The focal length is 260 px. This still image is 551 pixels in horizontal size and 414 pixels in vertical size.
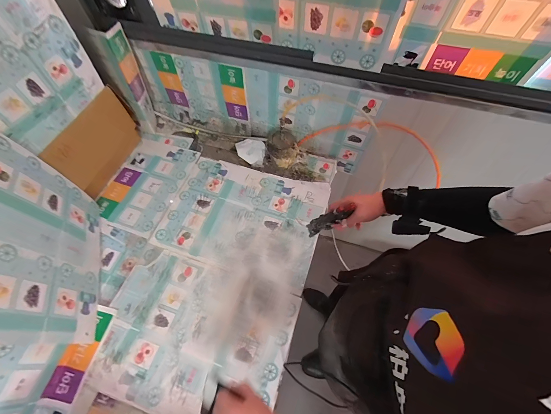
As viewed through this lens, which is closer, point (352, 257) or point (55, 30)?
point (55, 30)

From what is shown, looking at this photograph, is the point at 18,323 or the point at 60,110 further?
the point at 60,110

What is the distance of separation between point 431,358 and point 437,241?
0.171 m

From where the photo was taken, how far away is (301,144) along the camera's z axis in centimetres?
102.3

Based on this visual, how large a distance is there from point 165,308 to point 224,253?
23.2 centimetres

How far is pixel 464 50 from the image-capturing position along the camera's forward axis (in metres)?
0.631

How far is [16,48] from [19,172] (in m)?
0.295

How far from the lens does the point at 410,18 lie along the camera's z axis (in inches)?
23.51

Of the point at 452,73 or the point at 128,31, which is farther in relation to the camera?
the point at 128,31

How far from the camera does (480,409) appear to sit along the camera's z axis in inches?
9.80

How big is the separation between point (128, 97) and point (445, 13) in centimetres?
102.2

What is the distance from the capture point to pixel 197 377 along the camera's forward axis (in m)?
0.674

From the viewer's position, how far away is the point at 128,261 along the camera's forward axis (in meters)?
0.838

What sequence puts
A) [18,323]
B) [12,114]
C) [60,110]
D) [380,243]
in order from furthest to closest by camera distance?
[380,243]
[60,110]
[12,114]
[18,323]

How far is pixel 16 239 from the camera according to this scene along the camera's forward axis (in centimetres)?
59.1

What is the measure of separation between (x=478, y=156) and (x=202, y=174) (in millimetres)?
955

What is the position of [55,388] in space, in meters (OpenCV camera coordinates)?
(-0.571, 0.471, 0.667)

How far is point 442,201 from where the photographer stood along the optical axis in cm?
51.0

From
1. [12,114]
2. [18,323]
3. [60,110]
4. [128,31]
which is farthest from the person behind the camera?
[128,31]

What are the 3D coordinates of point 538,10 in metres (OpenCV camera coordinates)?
(0.546, -0.408, 0.534)

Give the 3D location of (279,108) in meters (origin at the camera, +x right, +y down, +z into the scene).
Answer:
(0.014, -0.351, 0.917)

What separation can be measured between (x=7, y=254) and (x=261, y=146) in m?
0.790

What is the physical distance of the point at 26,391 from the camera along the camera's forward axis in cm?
60.4
